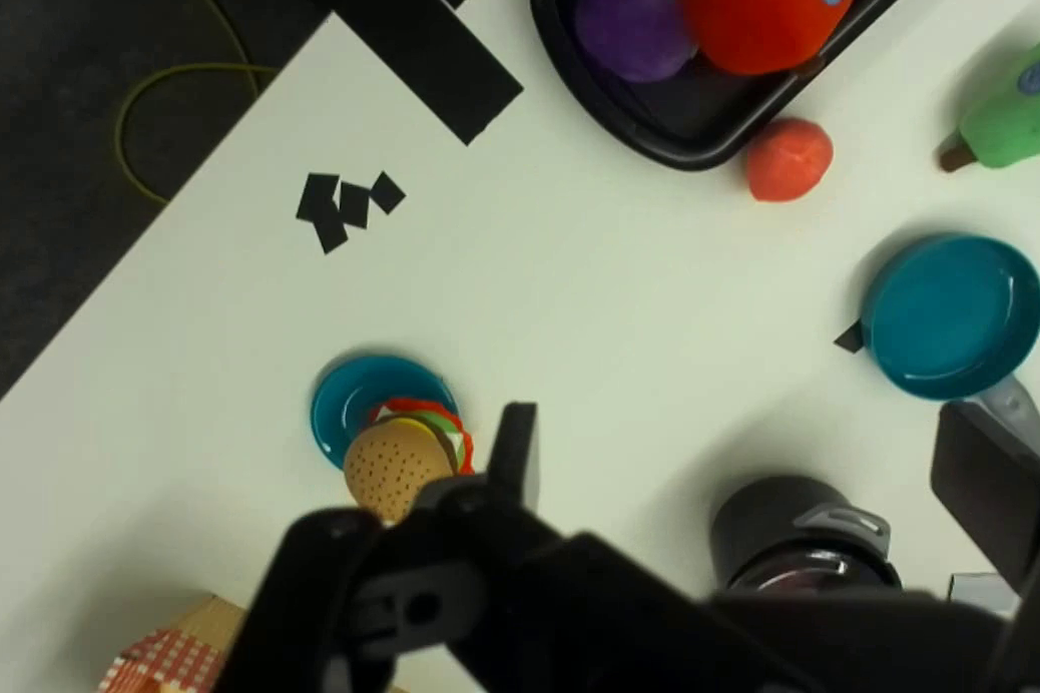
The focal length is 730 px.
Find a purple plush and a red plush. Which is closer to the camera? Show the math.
Purple plush: at (629, 20), depth ≈ 37.9 cm
Red plush: at (762, 15), depth ≈ 33.2 cm
Depths: 33.2 < 37.9
Answer: red plush
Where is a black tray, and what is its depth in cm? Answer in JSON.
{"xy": [687, 118], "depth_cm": 44.2}
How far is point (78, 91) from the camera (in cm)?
117.4
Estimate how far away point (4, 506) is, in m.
0.518
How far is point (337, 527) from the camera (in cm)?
10.7
